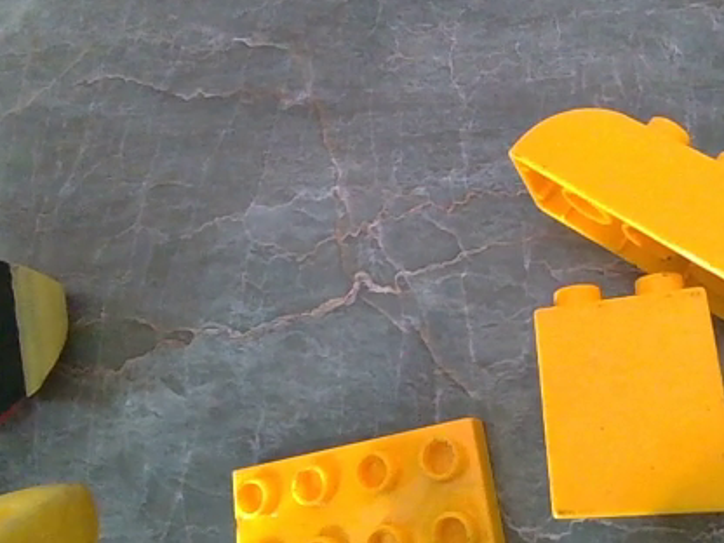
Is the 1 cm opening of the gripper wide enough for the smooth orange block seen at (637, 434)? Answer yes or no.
No.
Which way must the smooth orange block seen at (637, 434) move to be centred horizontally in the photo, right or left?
Left.
